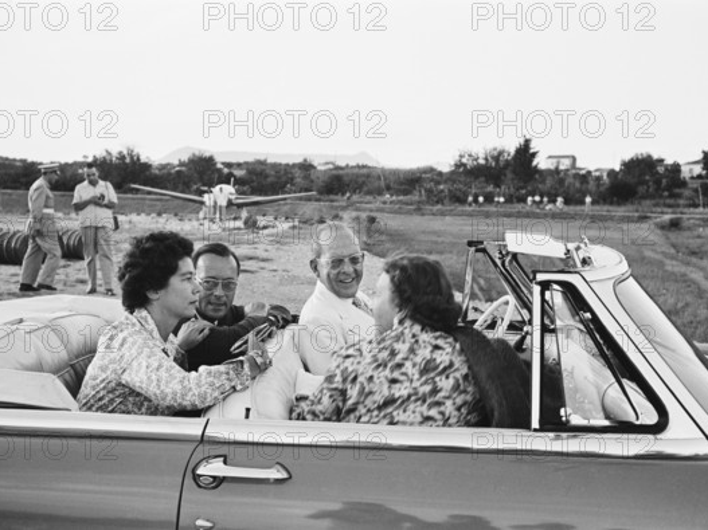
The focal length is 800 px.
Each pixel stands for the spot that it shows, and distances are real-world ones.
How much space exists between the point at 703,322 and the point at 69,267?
10.2 meters

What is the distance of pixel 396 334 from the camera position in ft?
8.99

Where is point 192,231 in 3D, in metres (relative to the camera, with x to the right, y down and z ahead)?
(-3.95, -0.82, 19.57)

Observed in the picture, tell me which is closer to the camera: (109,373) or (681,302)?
(109,373)

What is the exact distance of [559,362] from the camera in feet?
8.38

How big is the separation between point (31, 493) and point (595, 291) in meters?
1.88

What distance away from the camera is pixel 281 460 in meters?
2.45

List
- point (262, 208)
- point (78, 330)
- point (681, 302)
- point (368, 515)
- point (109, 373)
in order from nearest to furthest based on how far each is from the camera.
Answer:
1. point (368, 515)
2. point (109, 373)
3. point (78, 330)
4. point (681, 302)
5. point (262, 208)

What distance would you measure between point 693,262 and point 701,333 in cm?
470

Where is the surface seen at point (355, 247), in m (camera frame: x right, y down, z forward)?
(0.01, -0.09, 3.95)

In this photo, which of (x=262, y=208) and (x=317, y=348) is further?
(x=262, y=208)

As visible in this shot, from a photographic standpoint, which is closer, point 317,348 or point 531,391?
point 531,391

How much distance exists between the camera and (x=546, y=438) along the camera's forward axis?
2425 mm

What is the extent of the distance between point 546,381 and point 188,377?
1207mm

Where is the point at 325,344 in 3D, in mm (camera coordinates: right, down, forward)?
(-117, 329, 3326)

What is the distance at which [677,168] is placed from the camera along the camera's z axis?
16012mm

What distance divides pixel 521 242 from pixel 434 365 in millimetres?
740

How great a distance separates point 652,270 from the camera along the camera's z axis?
14454mm

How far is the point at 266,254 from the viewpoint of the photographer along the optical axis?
51.5 ft

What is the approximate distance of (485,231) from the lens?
1574 cm

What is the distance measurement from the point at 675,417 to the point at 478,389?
60 cm

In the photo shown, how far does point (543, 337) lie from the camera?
2.48 meters

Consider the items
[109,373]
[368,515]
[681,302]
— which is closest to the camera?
[368,515]
